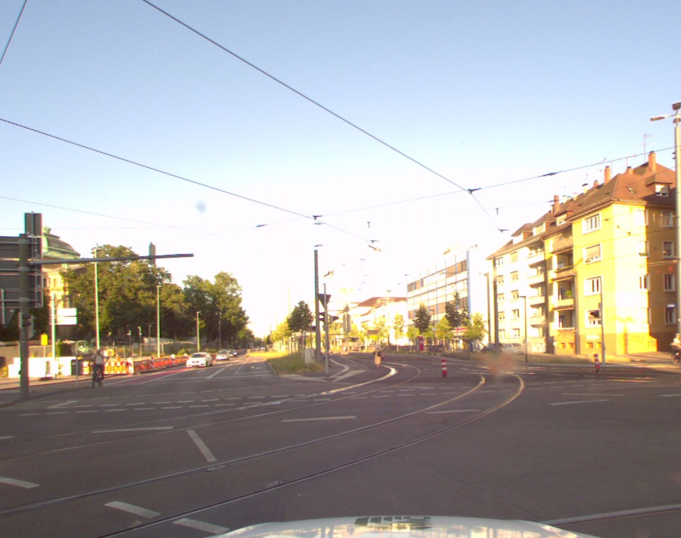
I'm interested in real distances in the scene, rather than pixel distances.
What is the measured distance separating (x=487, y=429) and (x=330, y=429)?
279cm

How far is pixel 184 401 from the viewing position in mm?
14302

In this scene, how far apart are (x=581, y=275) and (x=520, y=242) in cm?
1634

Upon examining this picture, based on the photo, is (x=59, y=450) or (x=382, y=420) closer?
(x=59, y=450)

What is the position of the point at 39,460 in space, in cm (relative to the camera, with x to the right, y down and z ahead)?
(-435, 278, 695)

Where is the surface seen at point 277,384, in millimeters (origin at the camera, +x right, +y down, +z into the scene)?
(-2572, 4774, 19364)

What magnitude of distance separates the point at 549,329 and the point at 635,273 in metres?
15.7

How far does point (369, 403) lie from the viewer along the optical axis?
454 inches

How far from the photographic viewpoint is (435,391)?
541 inches

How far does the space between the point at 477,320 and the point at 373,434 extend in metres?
64.9

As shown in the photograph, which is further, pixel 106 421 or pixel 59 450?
pixel 106 421

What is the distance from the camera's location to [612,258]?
144 ft

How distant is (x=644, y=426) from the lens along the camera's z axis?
22.9 ft

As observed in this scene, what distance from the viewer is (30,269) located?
19.8 meters

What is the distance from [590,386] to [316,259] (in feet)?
77.7

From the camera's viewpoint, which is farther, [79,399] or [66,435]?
[79,399]

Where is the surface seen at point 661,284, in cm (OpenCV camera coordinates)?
(3223, 149, 4402)

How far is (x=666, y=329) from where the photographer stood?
142 ft

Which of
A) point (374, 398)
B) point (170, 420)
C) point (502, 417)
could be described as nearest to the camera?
point (502, 417)

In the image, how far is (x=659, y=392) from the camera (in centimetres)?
1081

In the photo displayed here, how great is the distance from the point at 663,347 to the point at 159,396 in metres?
46.8

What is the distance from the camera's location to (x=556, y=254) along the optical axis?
56795mm

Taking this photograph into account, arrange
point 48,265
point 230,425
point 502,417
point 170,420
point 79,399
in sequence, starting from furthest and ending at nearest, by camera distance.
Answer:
point 48,265
point 79,399
point 170,420
point 230,425
point 502,417
